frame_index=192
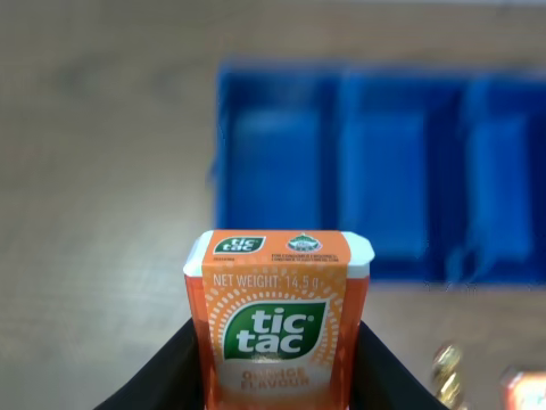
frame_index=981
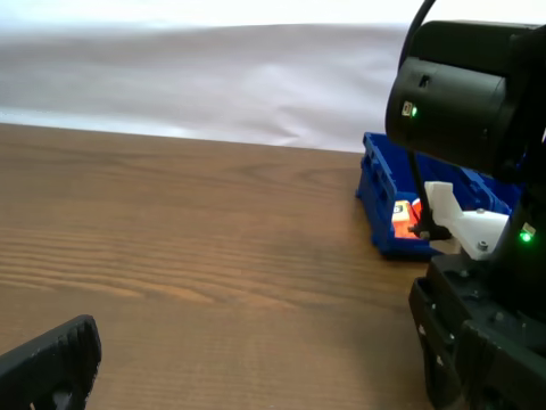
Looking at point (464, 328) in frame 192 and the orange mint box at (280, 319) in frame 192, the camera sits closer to the orange mint box at (280, 319) in frame 192.
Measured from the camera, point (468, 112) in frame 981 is 15cm away.
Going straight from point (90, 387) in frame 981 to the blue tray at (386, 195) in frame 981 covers 33cm.
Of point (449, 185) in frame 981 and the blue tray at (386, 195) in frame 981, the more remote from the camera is the blue tray at (386, 195) in frame 981.
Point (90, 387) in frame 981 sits 10cm from the camera.
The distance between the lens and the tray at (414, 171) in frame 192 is 35cm.
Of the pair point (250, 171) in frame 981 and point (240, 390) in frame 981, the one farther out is point (250, 171) in frame 981.
